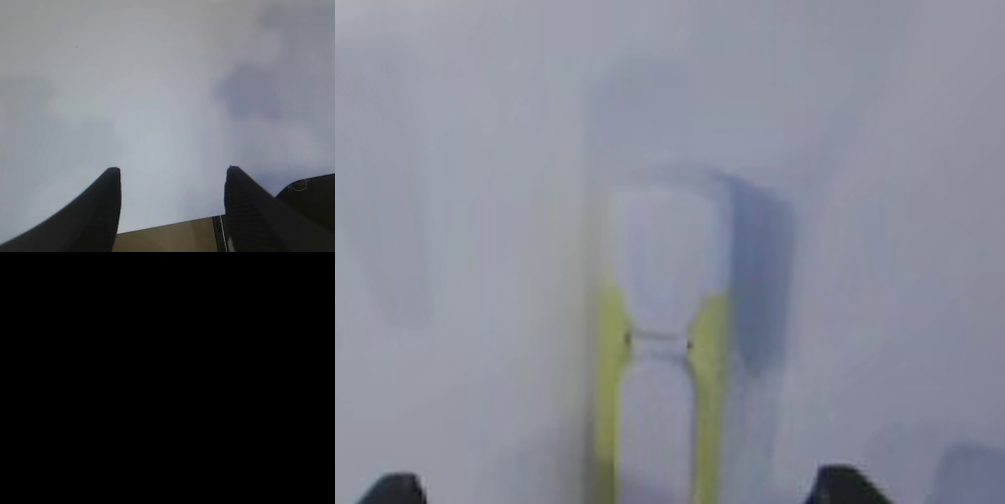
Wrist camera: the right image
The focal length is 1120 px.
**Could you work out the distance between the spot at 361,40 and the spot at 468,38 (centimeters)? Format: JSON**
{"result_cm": 1.3}

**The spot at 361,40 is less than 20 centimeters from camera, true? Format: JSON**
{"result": true}

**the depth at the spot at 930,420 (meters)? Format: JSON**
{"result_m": 0.140}

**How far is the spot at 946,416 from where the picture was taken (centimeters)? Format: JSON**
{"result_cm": 13.9}

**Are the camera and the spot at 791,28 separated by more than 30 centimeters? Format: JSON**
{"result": false}

